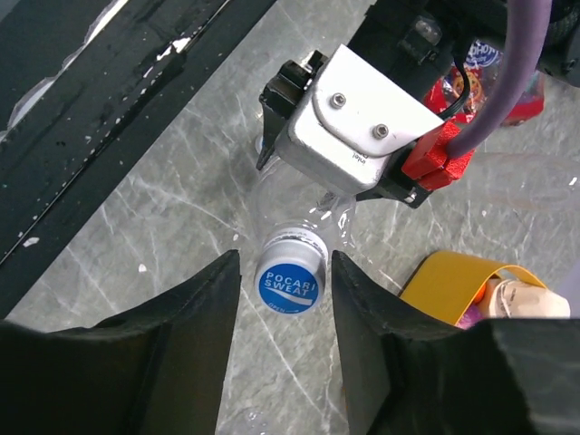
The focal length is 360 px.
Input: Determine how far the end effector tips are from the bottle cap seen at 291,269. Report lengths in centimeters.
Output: 0.7 centimeters.
